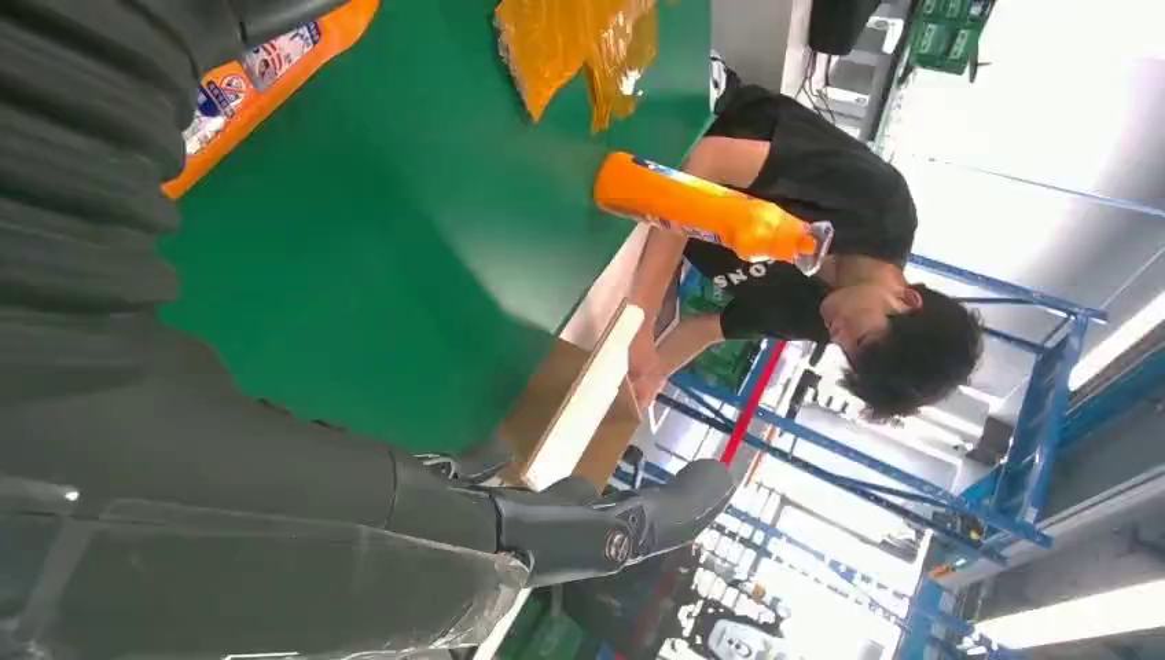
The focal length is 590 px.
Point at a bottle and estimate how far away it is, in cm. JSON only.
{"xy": [645, 191], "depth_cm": 70.6}
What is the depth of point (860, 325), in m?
1.021
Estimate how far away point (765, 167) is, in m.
1.002
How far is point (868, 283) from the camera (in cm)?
106.3
